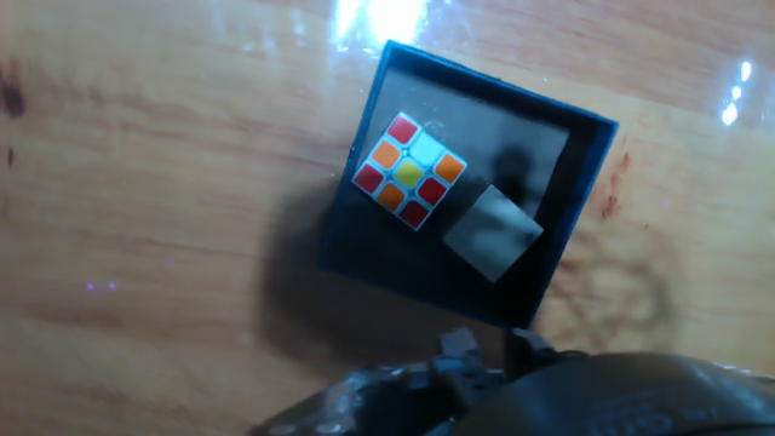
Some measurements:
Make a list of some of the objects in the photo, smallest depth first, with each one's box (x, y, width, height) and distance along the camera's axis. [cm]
1. colorful puzzle cube: [352, 113, 115, 117], 34.8 cm
2. gray cube: [443, 185, 99, 97], 36.5 cm
3. blue open box: [320, 41, 298, 286], 40.8 cm

